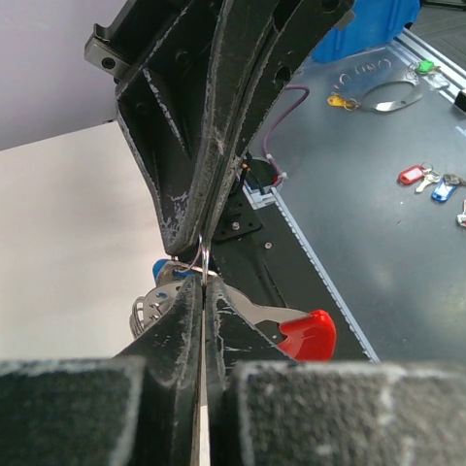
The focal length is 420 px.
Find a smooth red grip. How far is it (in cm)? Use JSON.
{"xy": [308, 345], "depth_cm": 18.0}
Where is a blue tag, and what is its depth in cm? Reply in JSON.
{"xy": [445, 188], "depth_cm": 60.1}
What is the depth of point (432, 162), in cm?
64.1
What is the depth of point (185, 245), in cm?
15.9
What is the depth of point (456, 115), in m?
0.71
